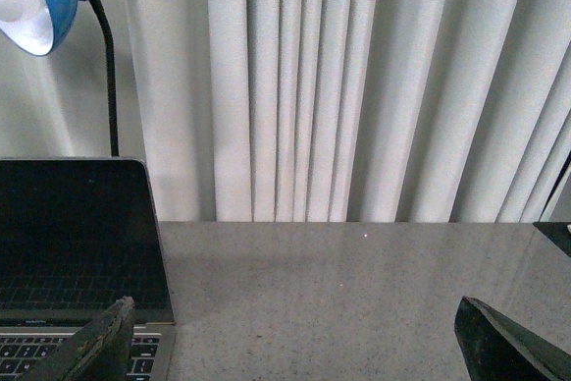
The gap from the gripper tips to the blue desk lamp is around 38.2 centimeters.
